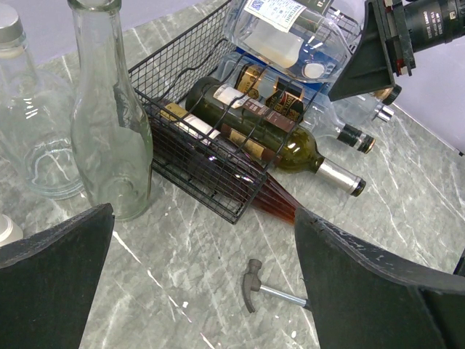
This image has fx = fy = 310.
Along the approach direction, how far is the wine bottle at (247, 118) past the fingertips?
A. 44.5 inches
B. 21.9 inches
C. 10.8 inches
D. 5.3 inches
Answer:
C
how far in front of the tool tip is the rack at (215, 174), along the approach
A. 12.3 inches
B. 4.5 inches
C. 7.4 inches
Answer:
C
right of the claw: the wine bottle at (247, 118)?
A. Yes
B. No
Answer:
A
